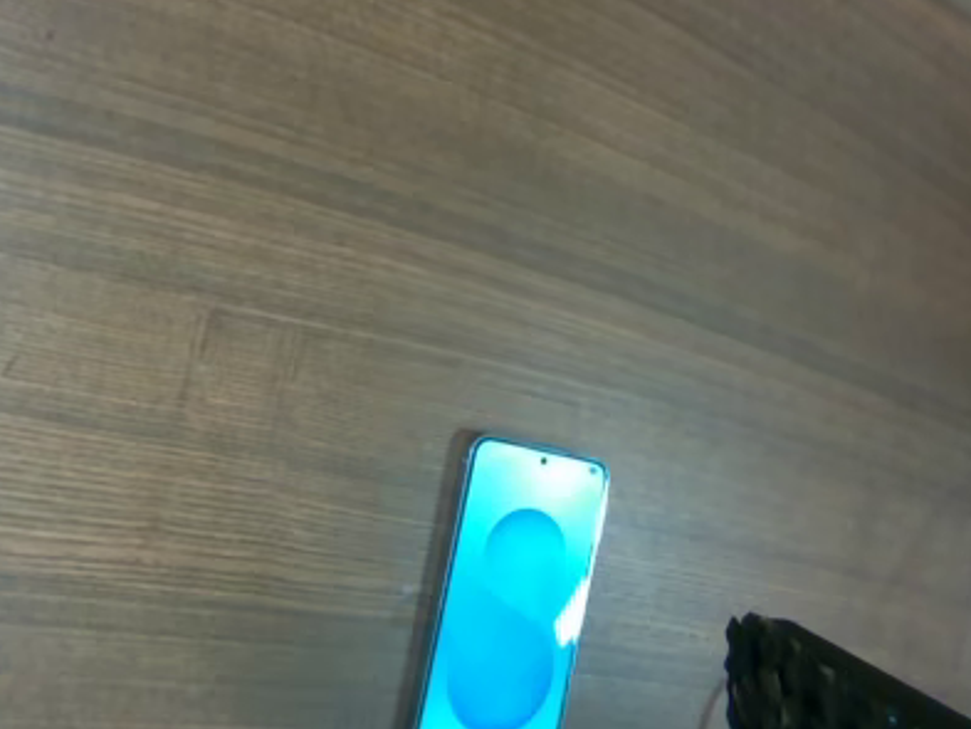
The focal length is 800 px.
**Question:** To center the gripper on the phone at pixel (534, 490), go left or right?
**Answer:** Relative to my fingers, the phone is on my right.

**Question:** Would a 510 millimeters advance of the TCP along its approach vector fall short of the phone? True or false?
**Answer:** false

